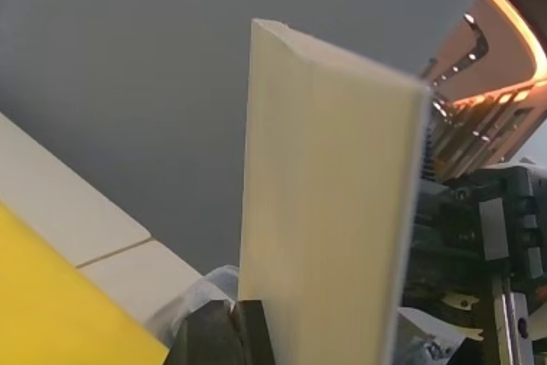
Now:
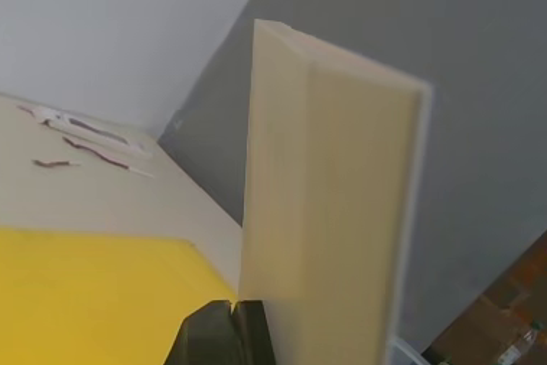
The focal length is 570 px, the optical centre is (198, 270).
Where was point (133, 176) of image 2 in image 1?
out of view
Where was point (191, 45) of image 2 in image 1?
out of view
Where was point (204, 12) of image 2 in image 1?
out of view
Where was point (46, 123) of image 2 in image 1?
out of view
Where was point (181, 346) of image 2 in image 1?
on the gripper
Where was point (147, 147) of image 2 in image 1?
out of view
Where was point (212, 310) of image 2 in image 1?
on the gripper
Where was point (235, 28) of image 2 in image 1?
out of view
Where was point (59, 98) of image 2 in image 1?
out of view
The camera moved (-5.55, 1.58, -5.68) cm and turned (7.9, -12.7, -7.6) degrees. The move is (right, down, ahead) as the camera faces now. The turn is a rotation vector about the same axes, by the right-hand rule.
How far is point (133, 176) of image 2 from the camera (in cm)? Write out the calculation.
Same point in image 1: out of view, so can't triangulate
Depth by eye ≈ 73.3 cm
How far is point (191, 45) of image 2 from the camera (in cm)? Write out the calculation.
Same point in image 1: out of view, so can't triangulate
Depth by eye ≈ 86.6 cm
